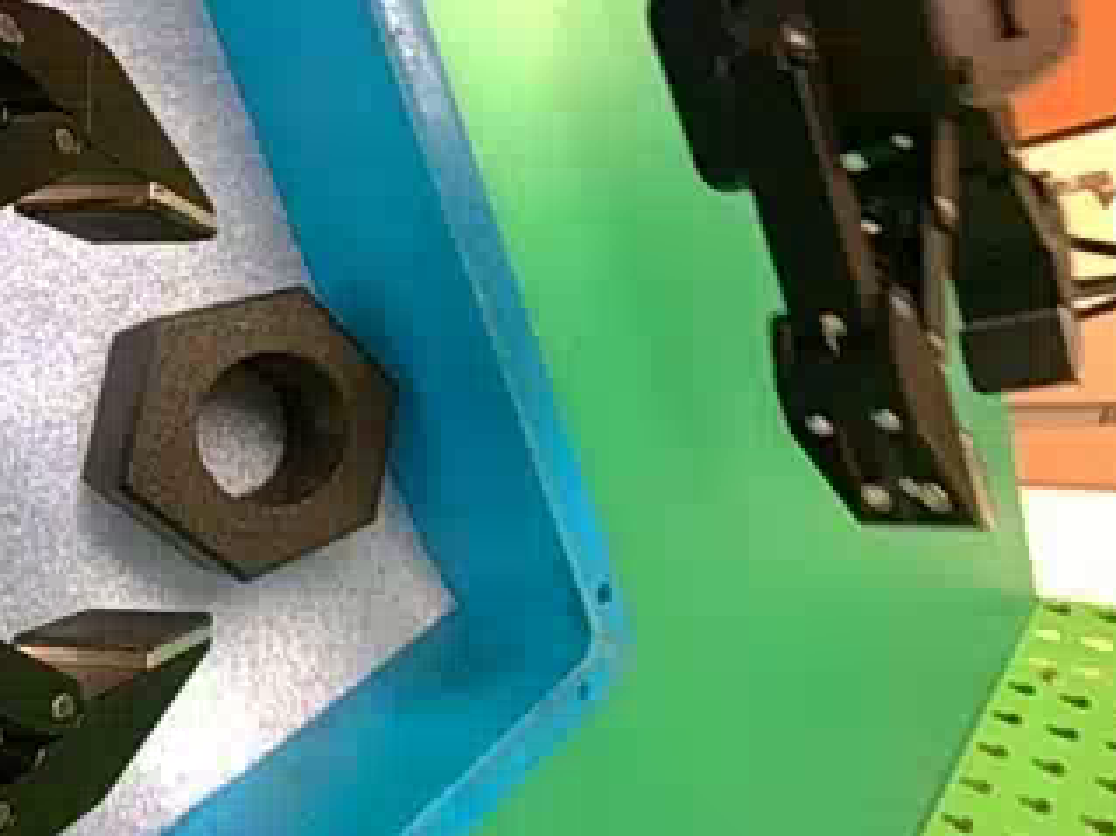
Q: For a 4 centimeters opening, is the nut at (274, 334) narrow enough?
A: no
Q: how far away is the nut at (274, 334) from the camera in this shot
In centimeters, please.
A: about 25.4 centimeters
